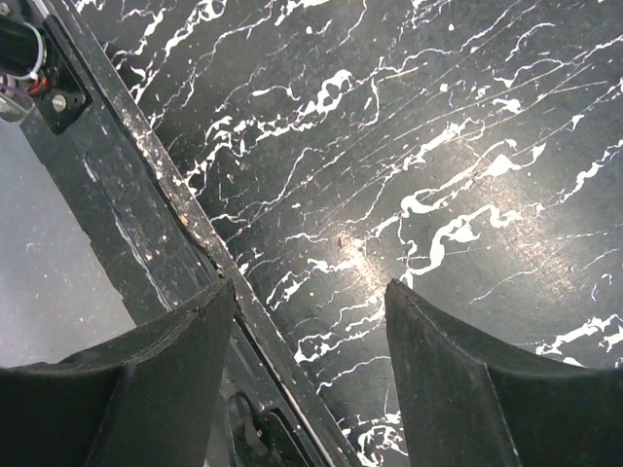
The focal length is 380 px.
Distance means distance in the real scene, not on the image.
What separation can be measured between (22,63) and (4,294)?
306 millimetres

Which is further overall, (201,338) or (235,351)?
(235,351)

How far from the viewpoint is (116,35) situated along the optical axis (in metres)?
0.428

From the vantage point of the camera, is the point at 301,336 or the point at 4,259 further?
the point at 4,259

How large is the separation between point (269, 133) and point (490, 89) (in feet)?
0.655

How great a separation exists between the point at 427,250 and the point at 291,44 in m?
0.231

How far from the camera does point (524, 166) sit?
0.304 m

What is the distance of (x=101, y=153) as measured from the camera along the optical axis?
452 mm

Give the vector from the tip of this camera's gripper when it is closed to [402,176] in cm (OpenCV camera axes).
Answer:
(8.1, -7.3, 18.7)

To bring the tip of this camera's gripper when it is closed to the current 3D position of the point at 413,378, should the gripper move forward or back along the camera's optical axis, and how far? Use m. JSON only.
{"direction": "back", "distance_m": 0.043}

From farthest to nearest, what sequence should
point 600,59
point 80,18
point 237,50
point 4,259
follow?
point 4,259 > point 80,18 > point 237,50 > point 600,59

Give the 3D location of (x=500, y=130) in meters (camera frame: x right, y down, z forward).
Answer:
(0.154, -0.087, 0.308)

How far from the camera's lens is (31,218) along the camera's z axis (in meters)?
0.493

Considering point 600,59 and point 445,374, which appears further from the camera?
point 600,59

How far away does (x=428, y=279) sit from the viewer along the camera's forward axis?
13.19 inches

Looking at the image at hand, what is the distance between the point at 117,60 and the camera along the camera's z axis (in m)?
0.430

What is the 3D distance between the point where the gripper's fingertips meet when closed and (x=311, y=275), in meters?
0.222

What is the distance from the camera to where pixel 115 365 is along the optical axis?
0.218 feet

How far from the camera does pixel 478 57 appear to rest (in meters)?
0.309

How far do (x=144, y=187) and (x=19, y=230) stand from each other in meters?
0.213

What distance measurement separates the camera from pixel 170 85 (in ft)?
1.342

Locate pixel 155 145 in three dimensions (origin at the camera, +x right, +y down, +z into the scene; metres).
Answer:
(-0.175, -0.103, 0.424)

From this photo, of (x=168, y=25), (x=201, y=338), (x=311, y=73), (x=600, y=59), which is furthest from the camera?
(x=168, y=25)

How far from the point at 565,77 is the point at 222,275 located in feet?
1.161

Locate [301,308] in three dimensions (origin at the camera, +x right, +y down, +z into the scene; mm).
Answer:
(-11, 70, 377)

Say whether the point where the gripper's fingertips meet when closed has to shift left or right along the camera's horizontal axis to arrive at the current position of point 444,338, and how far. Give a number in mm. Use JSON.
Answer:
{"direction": "right", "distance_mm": 32}

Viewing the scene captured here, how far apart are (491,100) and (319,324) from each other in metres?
0.248
